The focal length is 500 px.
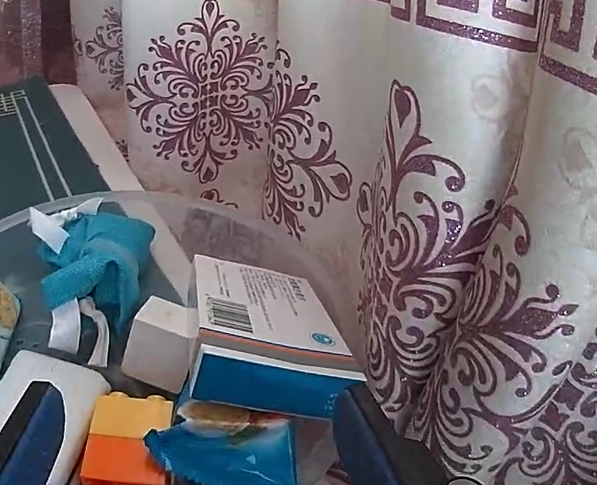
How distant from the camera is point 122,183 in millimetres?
374

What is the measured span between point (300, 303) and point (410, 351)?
6.7cm

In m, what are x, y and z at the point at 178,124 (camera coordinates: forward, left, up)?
(0.356, 0.087, 0.088)

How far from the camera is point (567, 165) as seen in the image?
4.10 inches

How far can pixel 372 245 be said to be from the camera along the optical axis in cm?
20.1

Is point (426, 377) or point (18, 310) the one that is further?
point (18, 310)

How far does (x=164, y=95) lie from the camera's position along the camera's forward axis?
343 mm

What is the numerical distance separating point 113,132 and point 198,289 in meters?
0.386

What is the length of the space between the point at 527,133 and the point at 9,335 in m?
0.237

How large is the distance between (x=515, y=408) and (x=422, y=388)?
0.057 metres

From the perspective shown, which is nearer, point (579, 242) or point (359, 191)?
point (579, 242)

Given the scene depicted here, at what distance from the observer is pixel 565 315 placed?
0.115 metres

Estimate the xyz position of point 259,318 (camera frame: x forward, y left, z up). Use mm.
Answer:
(198, 15, -31)

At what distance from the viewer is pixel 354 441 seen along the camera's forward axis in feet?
0.325

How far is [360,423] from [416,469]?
0.018 meters

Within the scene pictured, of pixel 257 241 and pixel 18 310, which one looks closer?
pixel 18 310

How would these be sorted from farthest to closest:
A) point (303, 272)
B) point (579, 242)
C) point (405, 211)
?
1. point (303, 272)
2. point (405, 211)
3. point (579, 242)

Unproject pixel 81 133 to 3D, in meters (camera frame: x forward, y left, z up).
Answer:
(0.439, 0.206, 0.107)

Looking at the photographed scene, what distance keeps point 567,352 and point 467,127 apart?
0.222 ft

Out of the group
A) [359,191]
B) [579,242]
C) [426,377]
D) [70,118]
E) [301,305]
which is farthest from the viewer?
[70,118]

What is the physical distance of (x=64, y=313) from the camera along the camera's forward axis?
196mm

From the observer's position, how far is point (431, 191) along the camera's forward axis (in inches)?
5.88

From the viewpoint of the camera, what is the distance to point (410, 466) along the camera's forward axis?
0.279 ft
